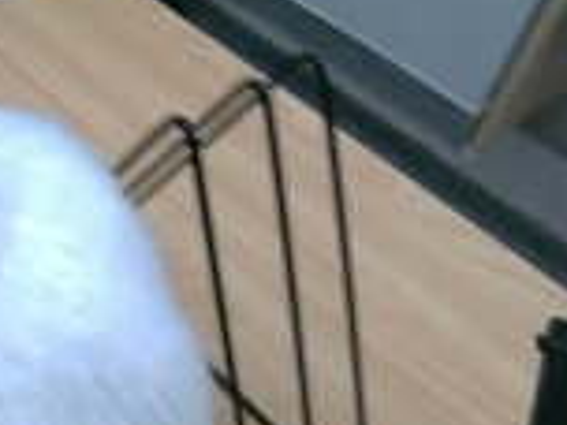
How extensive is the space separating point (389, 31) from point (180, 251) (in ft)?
4.048

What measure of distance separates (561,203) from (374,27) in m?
0.456

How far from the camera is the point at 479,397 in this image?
1.365 ft

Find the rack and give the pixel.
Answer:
(285, 285)

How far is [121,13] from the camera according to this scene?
58.7 centimetres

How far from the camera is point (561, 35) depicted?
1.507 meters

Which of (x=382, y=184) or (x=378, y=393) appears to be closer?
(x=378, y=393)

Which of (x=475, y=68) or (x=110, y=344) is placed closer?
(x=110, y=344)

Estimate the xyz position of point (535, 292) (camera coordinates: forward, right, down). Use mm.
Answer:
(481, 134, 46)

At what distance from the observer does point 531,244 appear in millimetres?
1446

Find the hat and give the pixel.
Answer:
(9,341)

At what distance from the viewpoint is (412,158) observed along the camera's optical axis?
1542 millimetres

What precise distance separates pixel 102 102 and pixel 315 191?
14.4 cm

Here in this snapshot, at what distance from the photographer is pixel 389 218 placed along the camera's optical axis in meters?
0.496

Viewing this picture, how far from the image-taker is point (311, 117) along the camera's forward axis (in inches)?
21.58

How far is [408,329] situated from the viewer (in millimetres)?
435

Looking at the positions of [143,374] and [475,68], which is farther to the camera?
[475,68]

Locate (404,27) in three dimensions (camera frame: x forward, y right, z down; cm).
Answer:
(157.6, 20.3, -32.6)

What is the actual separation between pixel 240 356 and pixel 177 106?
0.637 feet
